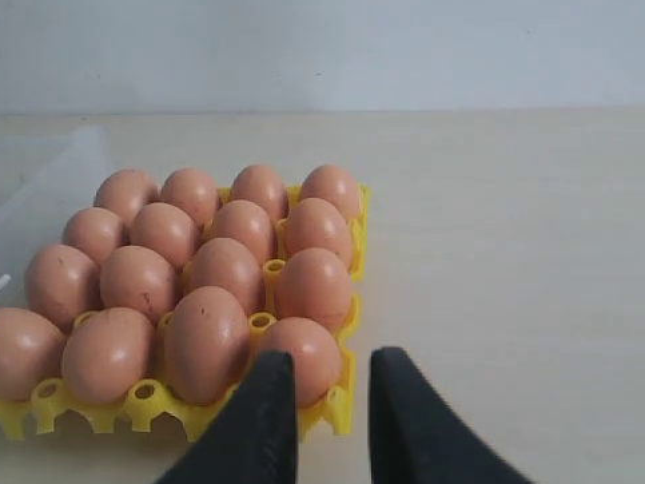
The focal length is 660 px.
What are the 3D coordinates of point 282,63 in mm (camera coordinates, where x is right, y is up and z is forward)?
(-42, 188, 686)

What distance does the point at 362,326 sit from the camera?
16.32 inches

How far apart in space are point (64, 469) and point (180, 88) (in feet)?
1.560

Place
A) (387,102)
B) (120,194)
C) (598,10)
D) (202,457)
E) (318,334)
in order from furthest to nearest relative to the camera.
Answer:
(387,102)
(598,10)
(120,194)
(318,334)
(202,457)

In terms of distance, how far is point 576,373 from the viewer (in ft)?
1.220

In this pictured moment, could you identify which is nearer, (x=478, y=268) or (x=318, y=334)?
(x=318, y=334)

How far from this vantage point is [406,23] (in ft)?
2.108

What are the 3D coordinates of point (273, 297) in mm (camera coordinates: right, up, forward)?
(-28, -31, 375)

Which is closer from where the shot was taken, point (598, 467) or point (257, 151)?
point (598, 467)

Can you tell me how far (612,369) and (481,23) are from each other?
1.257ft

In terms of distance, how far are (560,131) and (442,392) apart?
1.184ft

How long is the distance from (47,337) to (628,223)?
0.401 meters

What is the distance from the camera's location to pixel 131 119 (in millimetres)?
730

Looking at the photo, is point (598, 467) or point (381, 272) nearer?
point (598, 467)

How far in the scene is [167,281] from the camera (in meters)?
0.374

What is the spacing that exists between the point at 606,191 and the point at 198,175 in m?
0.324

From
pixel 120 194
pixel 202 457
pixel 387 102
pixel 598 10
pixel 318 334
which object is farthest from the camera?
pixel 387 102

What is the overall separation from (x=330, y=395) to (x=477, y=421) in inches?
3.43

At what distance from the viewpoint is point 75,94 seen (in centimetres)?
74.5

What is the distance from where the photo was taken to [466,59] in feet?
2.149

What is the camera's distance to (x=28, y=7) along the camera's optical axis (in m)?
0.692

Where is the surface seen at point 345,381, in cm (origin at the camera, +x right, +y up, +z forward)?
(1.1, -6.9, 33.1)

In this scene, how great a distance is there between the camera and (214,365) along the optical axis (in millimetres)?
319
